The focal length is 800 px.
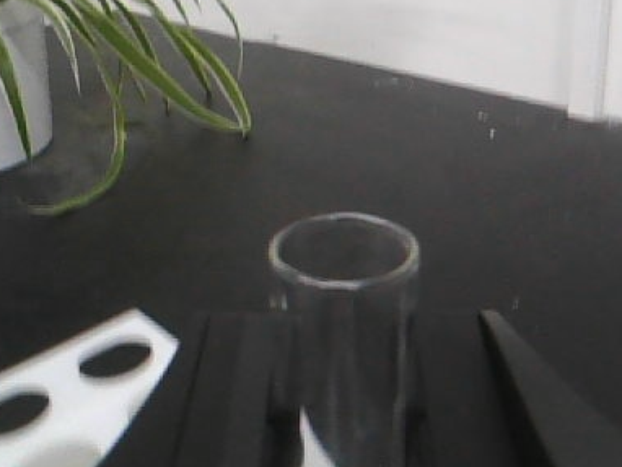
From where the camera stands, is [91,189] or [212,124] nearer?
[91,189]

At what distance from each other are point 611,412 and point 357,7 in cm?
56.6

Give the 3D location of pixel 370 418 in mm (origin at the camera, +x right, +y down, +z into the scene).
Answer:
(8, 24, 105)

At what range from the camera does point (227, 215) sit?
1.831 ft

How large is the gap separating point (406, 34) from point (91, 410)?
2.053 ft

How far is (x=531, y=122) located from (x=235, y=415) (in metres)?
0.625

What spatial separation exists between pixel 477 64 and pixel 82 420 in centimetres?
59.1

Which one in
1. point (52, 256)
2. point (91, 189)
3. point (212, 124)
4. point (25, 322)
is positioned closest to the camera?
point (25, 322)

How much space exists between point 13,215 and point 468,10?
431mm

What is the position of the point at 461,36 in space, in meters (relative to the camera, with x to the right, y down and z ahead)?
(0.143, -0.187, 0.746)

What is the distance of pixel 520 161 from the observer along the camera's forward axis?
605 mm

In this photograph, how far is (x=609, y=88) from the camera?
0.658m

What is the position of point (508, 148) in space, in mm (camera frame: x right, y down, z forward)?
(156, -67, 627)

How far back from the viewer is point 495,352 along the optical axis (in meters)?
0.099

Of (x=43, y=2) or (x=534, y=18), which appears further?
(x=534, y=18)

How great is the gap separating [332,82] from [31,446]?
615 millimetres

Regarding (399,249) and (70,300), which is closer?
(399,249)

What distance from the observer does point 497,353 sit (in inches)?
3.88

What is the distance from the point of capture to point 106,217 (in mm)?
567

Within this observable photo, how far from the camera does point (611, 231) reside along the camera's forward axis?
1.654ft

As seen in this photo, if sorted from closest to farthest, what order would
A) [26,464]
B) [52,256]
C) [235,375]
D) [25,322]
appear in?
[235,375] → [26,464] → [25,322] → [52,256]

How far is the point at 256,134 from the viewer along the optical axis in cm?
69.0

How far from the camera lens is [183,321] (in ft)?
1.474
